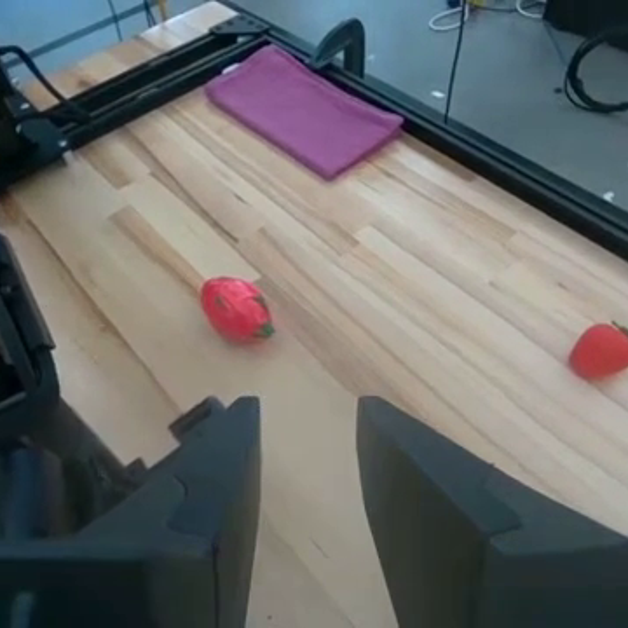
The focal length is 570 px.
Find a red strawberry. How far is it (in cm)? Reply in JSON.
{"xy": [606, 349], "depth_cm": 42.3}
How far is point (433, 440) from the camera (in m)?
0.084
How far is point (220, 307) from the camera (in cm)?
46.5
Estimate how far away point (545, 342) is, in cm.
46.1
